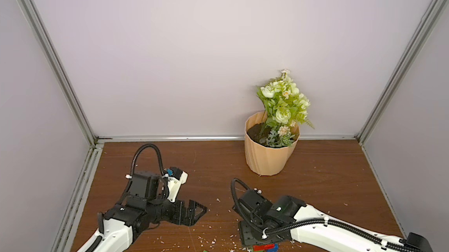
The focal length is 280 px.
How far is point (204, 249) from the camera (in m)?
0.903
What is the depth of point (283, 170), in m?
1.116
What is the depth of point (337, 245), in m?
0.498
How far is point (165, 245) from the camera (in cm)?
93.3
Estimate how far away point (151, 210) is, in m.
0.692
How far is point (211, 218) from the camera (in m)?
0.987
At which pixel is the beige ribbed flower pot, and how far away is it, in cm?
(264, 160), 100.9 cm
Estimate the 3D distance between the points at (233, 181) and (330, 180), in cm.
56.9
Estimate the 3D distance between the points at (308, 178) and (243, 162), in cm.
26.0
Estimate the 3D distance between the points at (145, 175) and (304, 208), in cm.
36.2
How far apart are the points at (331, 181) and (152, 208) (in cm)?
71.9
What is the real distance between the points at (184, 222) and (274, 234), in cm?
25.2
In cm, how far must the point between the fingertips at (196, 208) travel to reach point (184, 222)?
10.0
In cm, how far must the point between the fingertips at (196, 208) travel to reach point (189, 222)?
10.4
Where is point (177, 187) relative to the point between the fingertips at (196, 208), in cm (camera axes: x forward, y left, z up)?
-6.9, 4.8, 6.5
